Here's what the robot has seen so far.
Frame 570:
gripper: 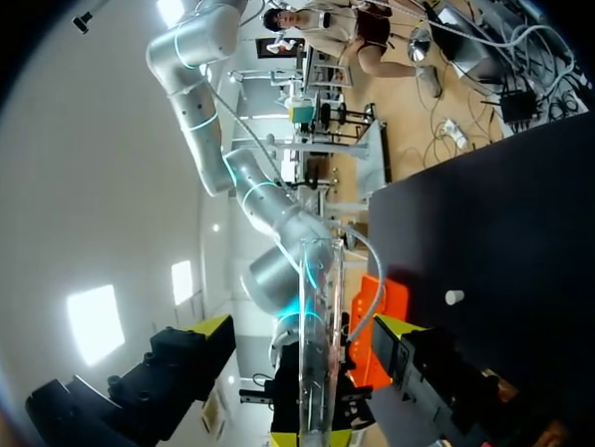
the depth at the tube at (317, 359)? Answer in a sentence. The estimated depth of the tube at (317, 359) from the camera is 0.09 m.
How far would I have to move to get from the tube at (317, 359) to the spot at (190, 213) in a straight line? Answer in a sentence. distance from the tube at (317, 359) to the spot at (190, 213) is roughly 3.71 m
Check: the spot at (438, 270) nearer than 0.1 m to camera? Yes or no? No.
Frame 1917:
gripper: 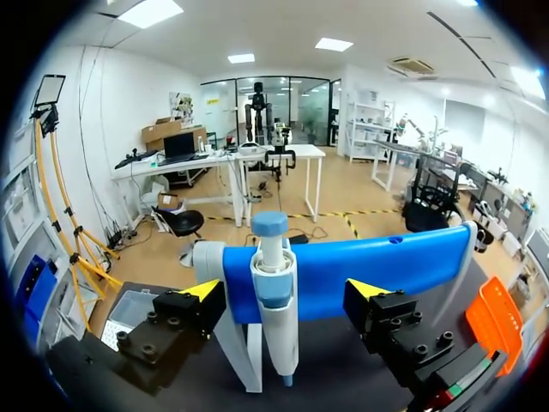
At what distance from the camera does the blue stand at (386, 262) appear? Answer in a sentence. By my estimate, the blue stand at (386, 262) is 0.13 m from the camera.
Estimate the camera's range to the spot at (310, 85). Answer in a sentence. The distance between the camera and the spot at (310, 85) comes out to 4.40 m.
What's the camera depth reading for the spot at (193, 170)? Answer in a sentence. The distance from the camera to the spot at (193, 170) is 2.79 m.
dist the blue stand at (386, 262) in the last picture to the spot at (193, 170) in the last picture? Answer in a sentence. In the real scene, the blue stand at (386, 262) in the last picture and the spot at (193, 170) in the last picture are separated by 3.22 m, point to point.
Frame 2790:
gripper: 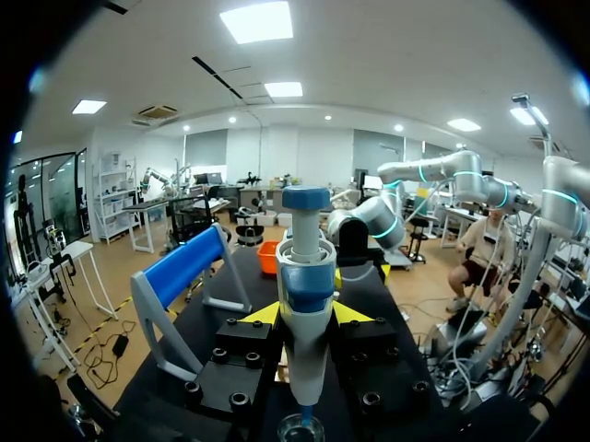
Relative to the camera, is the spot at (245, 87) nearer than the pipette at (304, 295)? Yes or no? No.
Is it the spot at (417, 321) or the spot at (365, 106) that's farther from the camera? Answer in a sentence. Measured from the camera, the farther of the spot at (417, 321) and the spot at (365, 106) is the spot at (365, 106).
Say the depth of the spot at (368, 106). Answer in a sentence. The distance from the camera to the spot at (368, 106) is 3.29 m.
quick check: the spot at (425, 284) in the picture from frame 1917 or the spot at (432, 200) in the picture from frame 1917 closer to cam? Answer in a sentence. Of the spot at (425, 284) in the picture from frame 1917 and the spot at (432, 200) in the picture from frame 1917, the camera is closer to the spot at (425, 284) in the picture from frame 1917.
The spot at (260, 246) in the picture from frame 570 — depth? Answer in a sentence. The distance between the camera and the spot at (260, 246) in the picture from frame 570 comes out to 5.13 m.
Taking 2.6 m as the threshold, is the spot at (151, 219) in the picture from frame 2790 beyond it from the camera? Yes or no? Yes.
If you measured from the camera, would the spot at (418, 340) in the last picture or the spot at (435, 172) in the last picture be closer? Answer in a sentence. The spot at (418, 340) in the last picture and the spot at (435, 172) in the last picture differ in depth, and the closer of them is the spot at (435, 172) in the last picture.
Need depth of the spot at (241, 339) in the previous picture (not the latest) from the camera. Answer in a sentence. By my estimate, the spot at (241, 339) in the previous picture (not the latest) is 0.14 m from the camera.
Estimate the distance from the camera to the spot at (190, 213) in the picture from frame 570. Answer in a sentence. From where the picture was taken, the spot at (190, 213) in the picture from frame 570 is about 3.31 m away.
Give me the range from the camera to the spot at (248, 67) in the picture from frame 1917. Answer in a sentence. The distance between the camera and the spot at (248, 67) in the picture from frame 1917 comes out to 3.83 m.
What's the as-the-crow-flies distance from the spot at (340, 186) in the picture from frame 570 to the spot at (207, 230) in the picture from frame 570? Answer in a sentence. The actual distance between the spot at (340, 186) in the picture from frame 570 and the spot at (207, 230) in the picture from frame 570 is close to 2.66 m.
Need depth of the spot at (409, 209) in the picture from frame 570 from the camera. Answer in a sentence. The z-distance from the camera to the spot at (409, 209) in the picture from frame 570 is 0.41 m.
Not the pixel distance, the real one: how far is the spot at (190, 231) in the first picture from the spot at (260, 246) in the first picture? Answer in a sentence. A straight line from the spot at (190, 231) in the first picture to the spot at (260, 246) in the first picture would be 2.09 m long.
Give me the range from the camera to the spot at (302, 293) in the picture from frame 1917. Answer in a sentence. The depth of the spot at (302, 293) in the picture from frame 1917 is 0.13 m.
